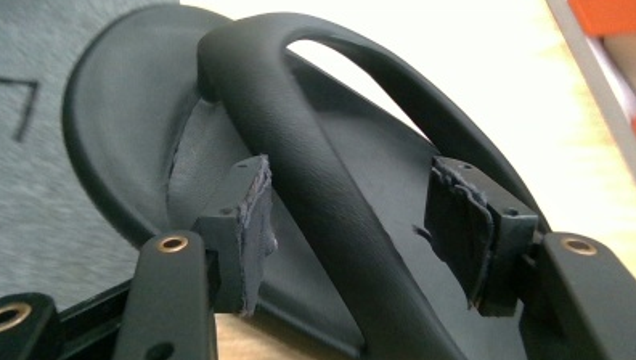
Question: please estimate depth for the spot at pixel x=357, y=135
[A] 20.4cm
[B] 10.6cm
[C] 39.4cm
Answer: A

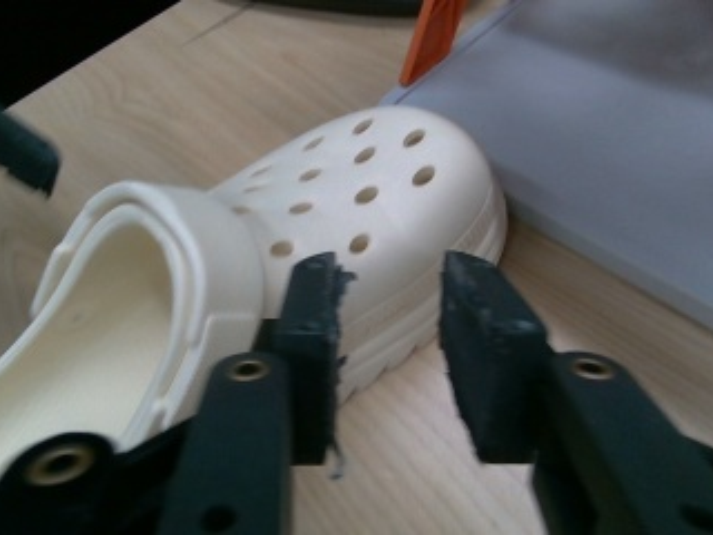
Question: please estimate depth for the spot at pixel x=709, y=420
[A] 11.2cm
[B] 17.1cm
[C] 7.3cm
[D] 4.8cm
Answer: B

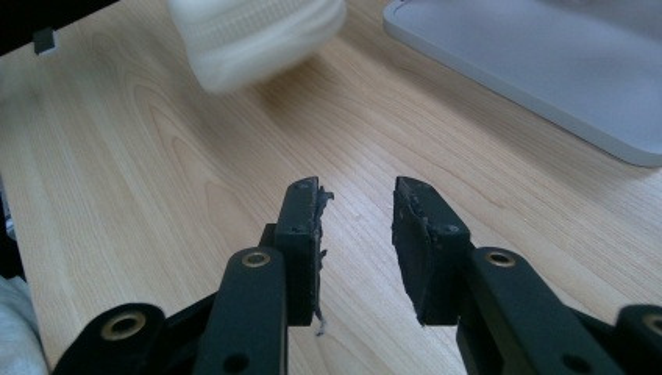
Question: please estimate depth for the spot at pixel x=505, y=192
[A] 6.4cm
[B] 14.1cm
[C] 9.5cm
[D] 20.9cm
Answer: D

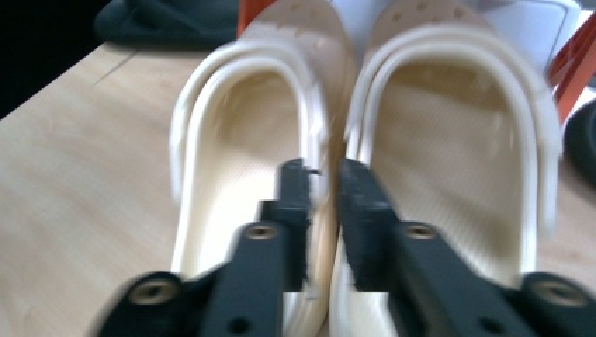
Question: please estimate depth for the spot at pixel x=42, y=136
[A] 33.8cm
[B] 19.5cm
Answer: A

